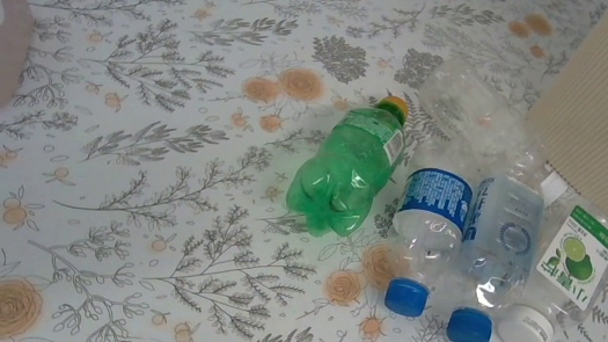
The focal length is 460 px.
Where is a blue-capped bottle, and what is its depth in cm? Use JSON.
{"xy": [431, 216], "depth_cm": 34.8}
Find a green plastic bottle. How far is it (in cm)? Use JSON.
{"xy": [332, 189], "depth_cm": 32.0}
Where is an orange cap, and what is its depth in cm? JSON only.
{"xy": [392, 100], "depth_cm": 41.6}
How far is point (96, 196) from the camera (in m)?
0.331
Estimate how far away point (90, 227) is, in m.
0.321
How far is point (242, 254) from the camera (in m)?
0.346
